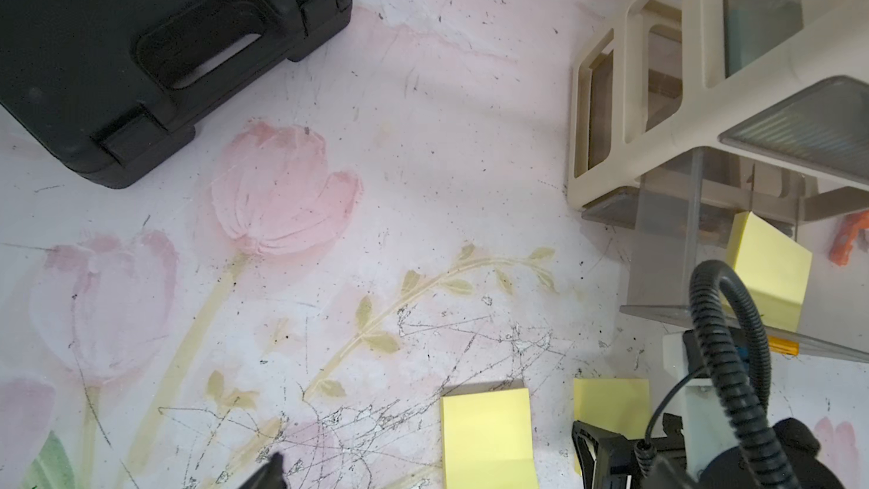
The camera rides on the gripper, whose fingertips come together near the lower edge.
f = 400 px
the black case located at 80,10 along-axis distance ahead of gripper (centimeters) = 21.9
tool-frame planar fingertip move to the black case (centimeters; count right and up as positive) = [-23.7, 10.6]
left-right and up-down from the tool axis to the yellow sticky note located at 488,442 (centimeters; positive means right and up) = [1.8, -18.4]
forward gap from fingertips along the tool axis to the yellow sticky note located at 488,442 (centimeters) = 16.6
